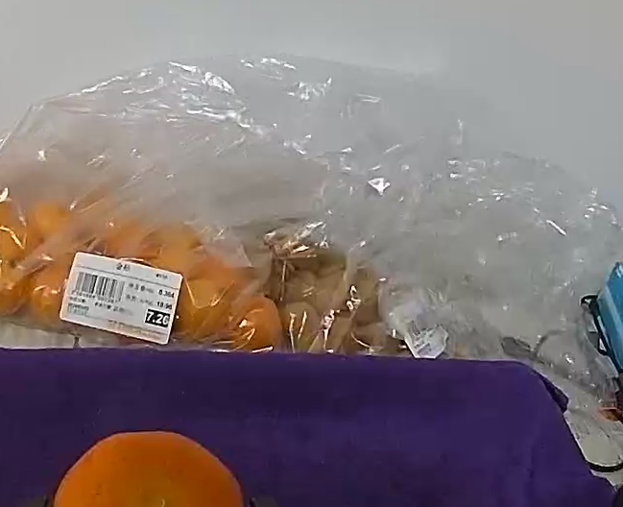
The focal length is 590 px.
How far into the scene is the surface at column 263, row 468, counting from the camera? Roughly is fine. 0.25 m.
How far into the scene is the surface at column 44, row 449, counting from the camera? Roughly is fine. 0.21 m.
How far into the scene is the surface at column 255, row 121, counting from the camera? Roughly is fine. 0.29 m.
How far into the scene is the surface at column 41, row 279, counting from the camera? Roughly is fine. 0.28 m.
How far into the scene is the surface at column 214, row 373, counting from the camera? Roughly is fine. 0.26 m.
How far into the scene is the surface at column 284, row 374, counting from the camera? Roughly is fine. 0.27 m.
